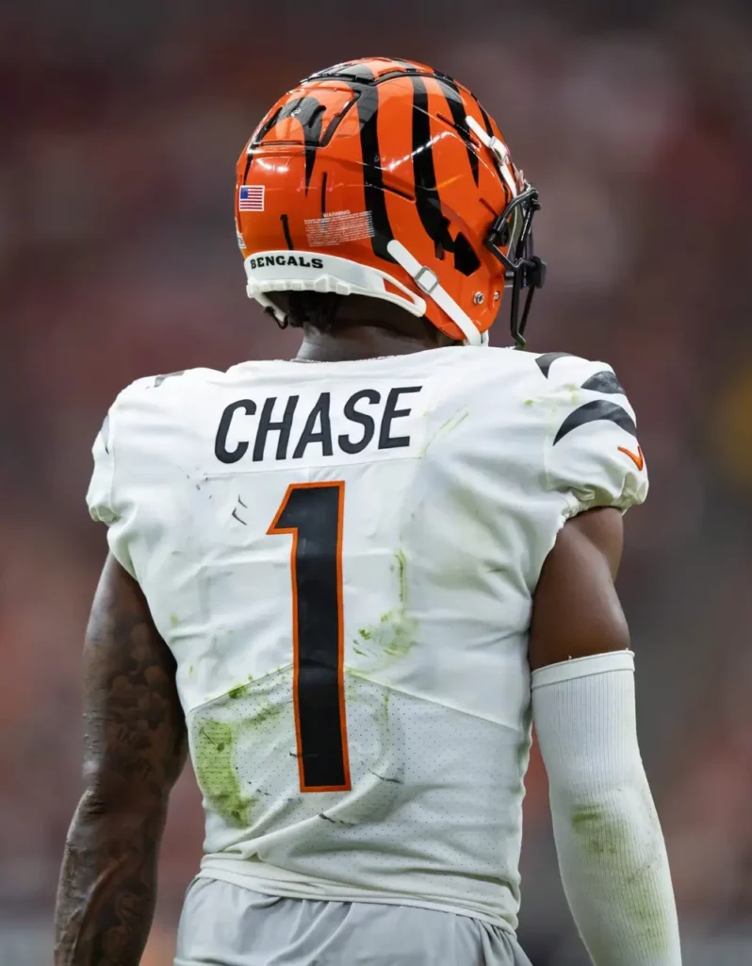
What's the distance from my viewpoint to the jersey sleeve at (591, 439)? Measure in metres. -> It's 2.083 m away.
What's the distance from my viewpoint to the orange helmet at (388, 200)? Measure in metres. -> It's 2.232 m away.
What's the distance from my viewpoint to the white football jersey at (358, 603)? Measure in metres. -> It's 2.059 m away.
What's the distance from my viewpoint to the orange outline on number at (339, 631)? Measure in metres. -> It's 2.059 m away.
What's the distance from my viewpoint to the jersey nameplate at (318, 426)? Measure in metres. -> It's 2.130 m away.
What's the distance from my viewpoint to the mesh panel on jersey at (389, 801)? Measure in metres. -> It's 2.038 m away.
